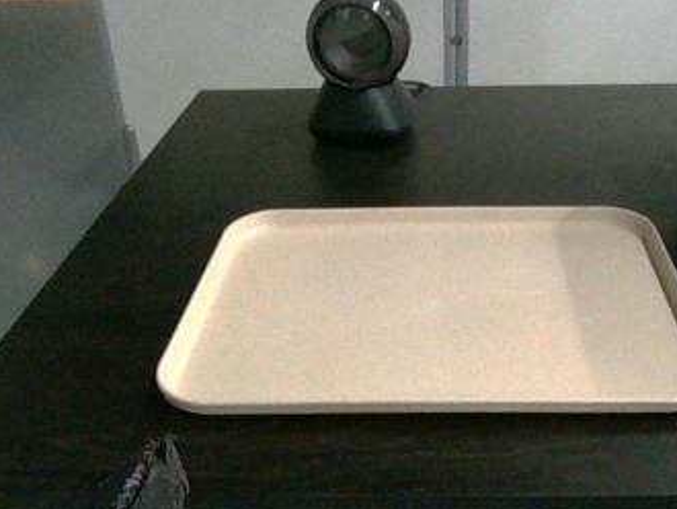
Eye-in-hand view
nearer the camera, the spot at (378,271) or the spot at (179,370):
The spot at (179,370)
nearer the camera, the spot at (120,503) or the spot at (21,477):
The spot at (120,503)
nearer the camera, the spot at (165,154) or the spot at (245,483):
The spot at (245,483)
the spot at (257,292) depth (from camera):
54.8cm
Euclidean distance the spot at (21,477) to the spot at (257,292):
18.3cm
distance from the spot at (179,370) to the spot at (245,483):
9.7cm
